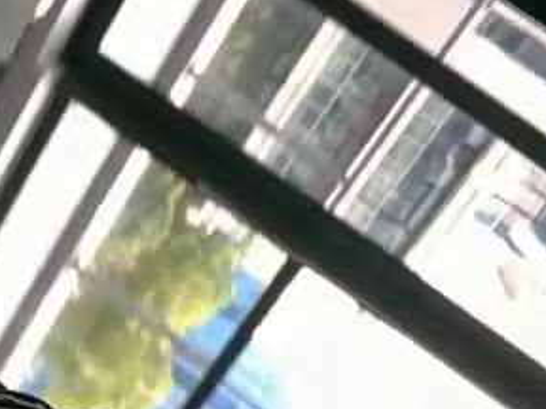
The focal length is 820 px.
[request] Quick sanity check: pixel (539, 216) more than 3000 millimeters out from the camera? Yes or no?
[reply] No.
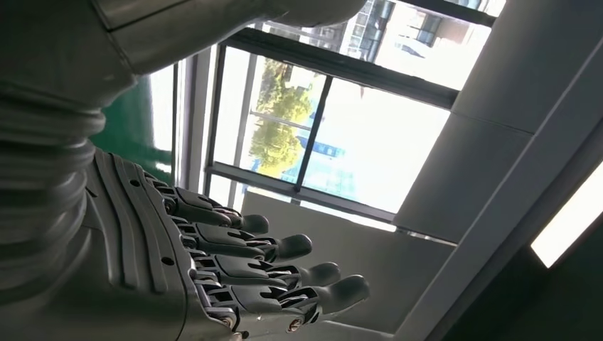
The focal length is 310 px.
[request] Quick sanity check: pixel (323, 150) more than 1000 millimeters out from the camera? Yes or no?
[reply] Yes.
